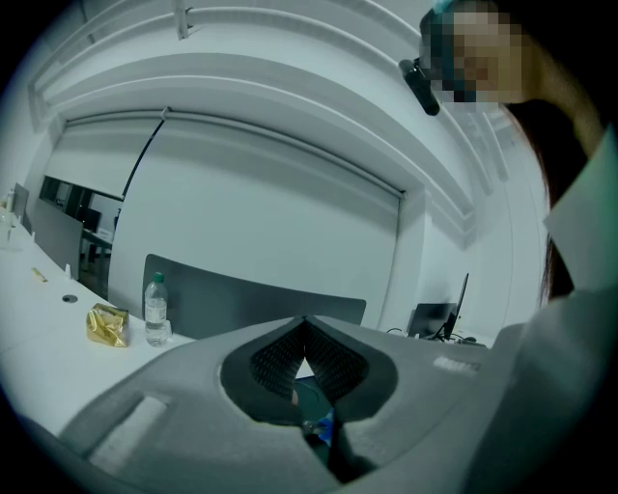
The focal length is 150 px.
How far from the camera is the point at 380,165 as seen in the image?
821 millimetres

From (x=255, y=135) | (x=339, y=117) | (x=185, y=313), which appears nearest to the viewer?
(x=185, y=313)

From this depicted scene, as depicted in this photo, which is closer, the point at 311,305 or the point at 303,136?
the point at 311,305

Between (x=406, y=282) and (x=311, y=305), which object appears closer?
(x=311, y=305)

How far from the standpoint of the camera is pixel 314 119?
61.4cm

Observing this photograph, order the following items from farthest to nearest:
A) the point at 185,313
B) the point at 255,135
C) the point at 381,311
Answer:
the point at 381,311, the point at 255,135, the point at 185,313

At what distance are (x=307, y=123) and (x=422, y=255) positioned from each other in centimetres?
103.3

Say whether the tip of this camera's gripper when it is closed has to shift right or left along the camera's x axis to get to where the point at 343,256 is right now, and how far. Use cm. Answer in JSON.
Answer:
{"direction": "right", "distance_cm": 20.4}

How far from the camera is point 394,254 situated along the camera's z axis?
0.973 meters

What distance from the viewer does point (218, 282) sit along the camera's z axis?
1.308 ft

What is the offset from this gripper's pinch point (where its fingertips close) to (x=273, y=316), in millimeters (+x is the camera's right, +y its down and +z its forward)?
(-119, 184, 338)

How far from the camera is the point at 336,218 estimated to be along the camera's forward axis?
0.836 meters

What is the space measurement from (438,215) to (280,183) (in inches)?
49.25

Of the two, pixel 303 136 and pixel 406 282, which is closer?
pixel 303 136

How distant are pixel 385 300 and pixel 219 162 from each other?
1351mm

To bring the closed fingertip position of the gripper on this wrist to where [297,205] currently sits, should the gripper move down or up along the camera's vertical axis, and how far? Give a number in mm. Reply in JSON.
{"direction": "up", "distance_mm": 267}

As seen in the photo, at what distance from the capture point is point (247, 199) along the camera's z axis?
2.259ft

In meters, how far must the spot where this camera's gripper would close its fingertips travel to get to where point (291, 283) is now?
0.658

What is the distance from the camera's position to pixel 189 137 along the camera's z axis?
583 mm

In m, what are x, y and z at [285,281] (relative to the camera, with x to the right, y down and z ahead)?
(-0.113, 0.185, 0.736)

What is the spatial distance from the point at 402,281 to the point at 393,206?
55.1cm

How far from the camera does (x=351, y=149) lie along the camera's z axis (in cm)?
76.1

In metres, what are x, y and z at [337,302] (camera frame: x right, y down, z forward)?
(0.113, 0.214, 0.519)

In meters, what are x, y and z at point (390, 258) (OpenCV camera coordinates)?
(0.599, 0.091, 0.963)

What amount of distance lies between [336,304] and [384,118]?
1.066 metres

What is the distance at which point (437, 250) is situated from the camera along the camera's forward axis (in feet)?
3.073

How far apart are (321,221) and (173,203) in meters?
0.795
